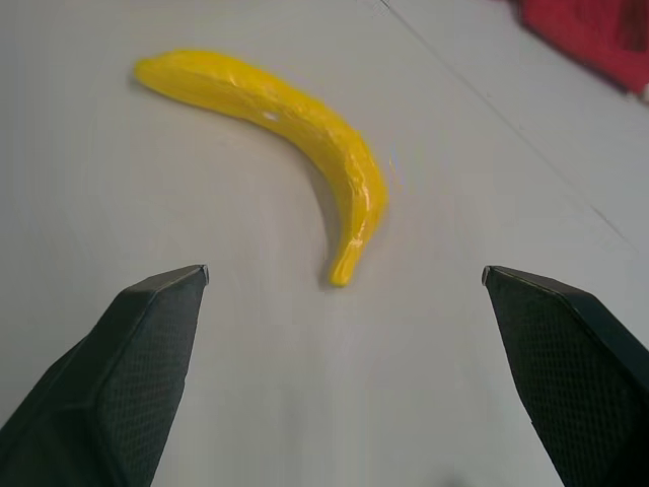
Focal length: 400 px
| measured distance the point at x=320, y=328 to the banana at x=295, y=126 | 11.0 cm |
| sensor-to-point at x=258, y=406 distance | 17.4 cm |
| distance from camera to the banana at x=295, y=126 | 22.0 cm |
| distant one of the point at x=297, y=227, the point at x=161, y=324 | The point at x=297, y=227 |
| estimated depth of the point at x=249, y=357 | 18.2 cm |
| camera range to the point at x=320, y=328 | 20.1 cm |
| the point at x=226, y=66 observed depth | 20.8 cm |
